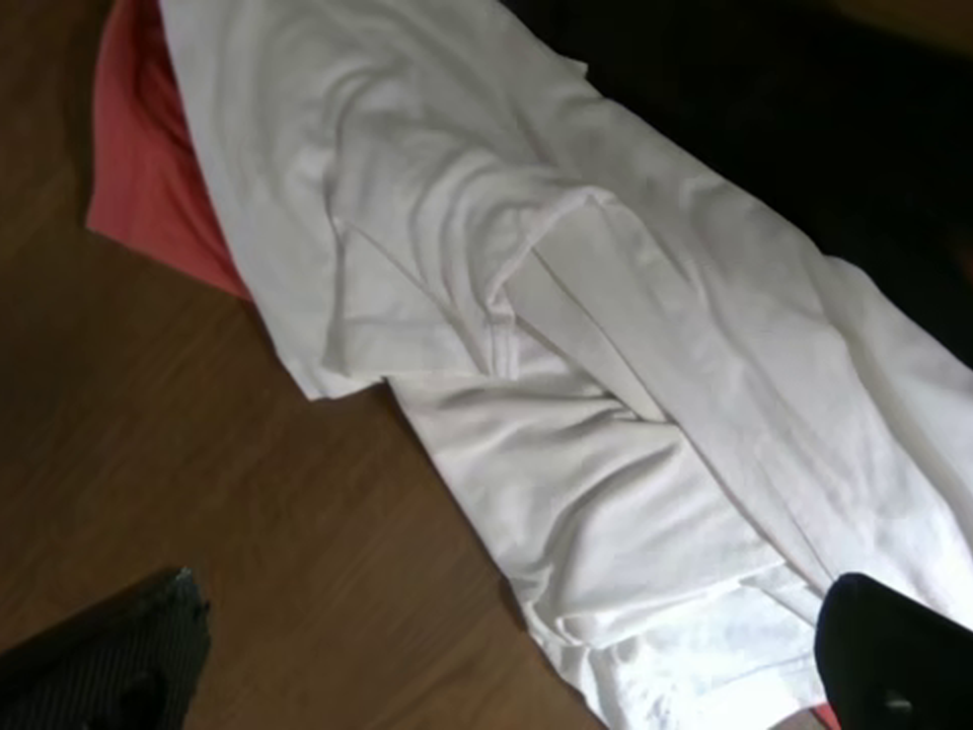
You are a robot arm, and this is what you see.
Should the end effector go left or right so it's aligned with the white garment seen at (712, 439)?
Right.

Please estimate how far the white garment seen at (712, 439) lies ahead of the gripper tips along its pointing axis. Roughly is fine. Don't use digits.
Seventeen centimetres.

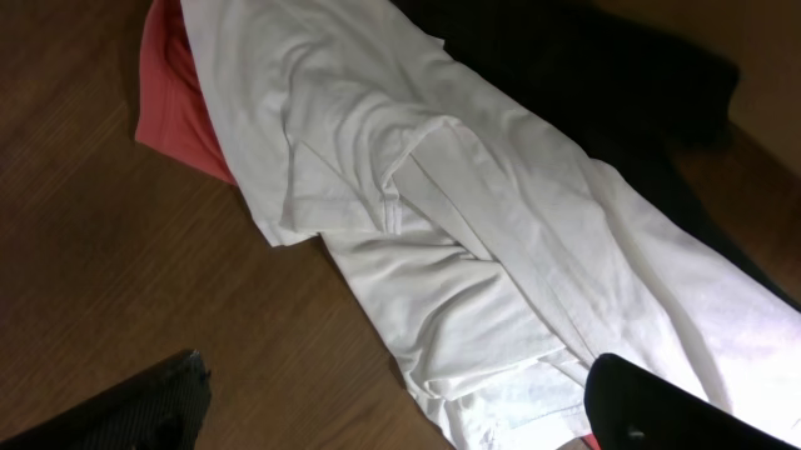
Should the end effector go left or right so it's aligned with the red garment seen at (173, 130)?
Left.

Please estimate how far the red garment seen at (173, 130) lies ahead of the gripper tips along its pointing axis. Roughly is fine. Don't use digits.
Twenty-two centimetres.

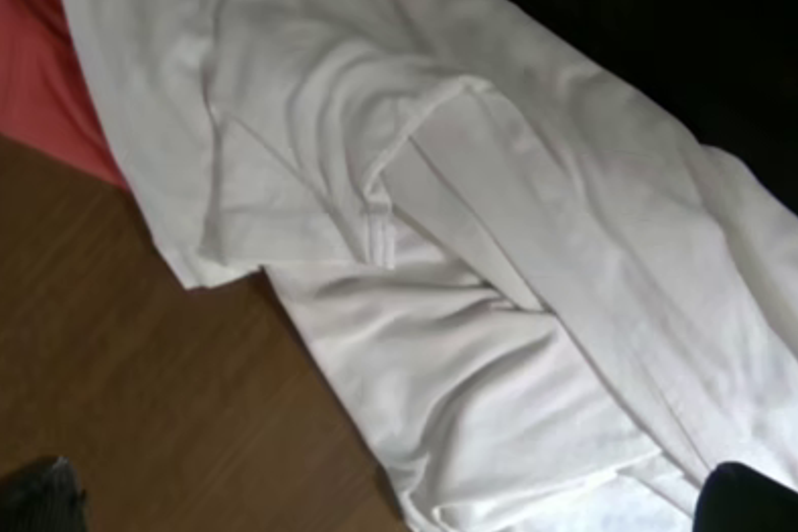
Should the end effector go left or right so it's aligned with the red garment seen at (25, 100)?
Left.

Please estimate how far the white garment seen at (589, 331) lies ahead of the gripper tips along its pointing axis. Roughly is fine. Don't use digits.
Seventeen centimetres.

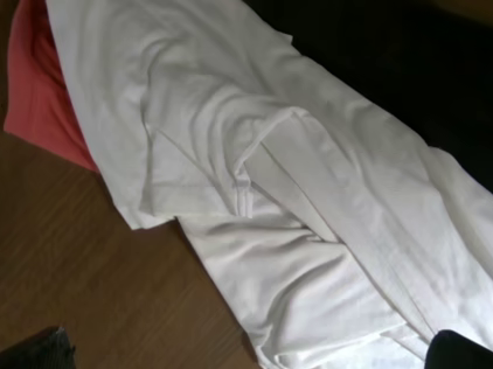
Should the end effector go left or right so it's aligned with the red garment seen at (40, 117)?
Left.

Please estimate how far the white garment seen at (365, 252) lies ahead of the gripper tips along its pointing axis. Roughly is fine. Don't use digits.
Seventeen centimetres.

